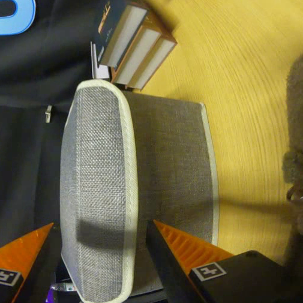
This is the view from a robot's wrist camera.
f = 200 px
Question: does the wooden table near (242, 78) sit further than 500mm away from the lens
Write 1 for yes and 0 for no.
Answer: 0

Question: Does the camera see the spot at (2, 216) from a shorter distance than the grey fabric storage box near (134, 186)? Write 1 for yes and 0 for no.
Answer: 0

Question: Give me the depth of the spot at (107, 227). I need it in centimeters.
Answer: around 13.4cm

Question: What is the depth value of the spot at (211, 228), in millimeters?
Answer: around 230mm

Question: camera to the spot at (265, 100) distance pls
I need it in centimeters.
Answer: around 18.9cm

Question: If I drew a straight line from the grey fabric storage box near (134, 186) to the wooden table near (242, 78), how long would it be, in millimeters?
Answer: around 201mm

